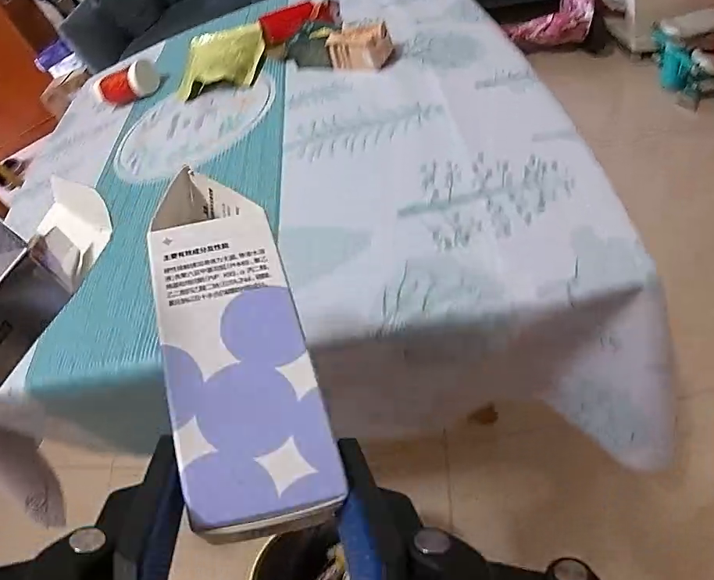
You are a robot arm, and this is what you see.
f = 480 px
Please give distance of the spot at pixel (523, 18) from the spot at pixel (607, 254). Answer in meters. Roughly 1.711 meters in a straight line.
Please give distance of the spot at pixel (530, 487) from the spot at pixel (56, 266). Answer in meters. Roughly 0.854 meters in a straight line.
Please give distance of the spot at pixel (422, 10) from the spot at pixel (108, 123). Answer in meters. Roughly 0.436 meters in a straight line.
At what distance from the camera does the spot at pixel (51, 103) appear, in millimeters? It's about 1998 millimeters away.
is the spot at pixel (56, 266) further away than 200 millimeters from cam nope
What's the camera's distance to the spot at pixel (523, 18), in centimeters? 154.5 centimeters or so.
